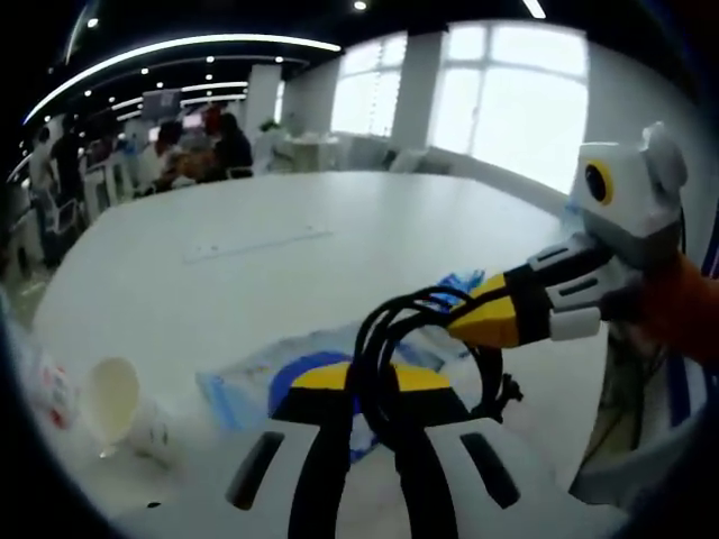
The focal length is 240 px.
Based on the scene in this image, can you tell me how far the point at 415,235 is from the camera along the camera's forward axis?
53.7 cm

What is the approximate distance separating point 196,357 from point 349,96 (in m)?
4.371

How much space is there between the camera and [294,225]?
497mm

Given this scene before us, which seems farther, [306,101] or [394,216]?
[306,101]

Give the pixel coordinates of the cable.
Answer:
(388,326)

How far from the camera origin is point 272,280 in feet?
1.069

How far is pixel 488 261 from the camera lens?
48.1cm

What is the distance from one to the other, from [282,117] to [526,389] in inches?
275.57

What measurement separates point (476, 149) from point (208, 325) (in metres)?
2.626

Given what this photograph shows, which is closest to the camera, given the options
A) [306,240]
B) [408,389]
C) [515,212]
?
[408,389]

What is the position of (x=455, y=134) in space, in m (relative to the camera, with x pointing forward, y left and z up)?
(2.250, -0.960, 1.439)

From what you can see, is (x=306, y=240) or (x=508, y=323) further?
(x=306, y=240)

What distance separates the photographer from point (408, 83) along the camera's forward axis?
7.900 feet

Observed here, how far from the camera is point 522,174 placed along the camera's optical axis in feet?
5.910

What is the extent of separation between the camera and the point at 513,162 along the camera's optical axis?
6.017 ft

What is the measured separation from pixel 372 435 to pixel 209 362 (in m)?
0.176

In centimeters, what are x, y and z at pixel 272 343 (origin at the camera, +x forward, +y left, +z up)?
(23.4, 10.5, -8.6)

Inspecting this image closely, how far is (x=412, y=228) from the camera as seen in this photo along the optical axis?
22.56 inches
